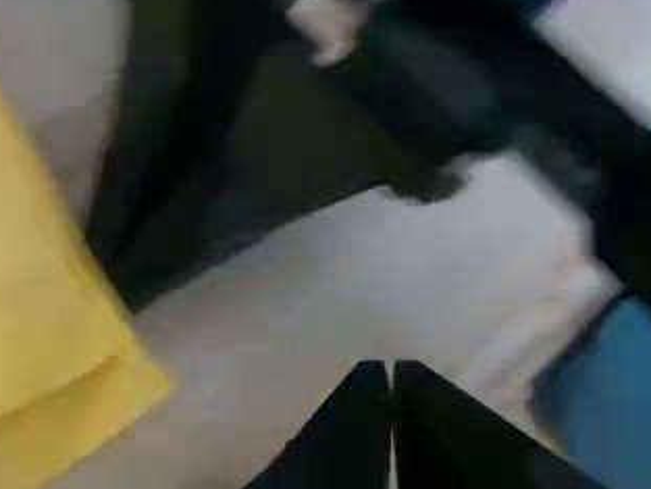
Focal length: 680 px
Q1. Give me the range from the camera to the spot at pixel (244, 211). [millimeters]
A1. 120

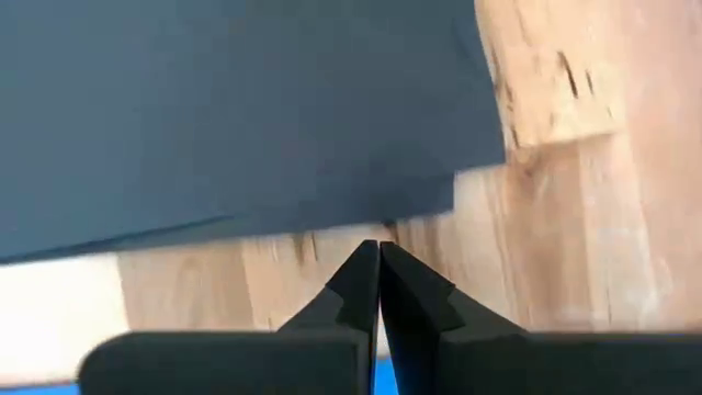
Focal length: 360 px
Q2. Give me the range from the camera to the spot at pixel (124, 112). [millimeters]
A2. 122

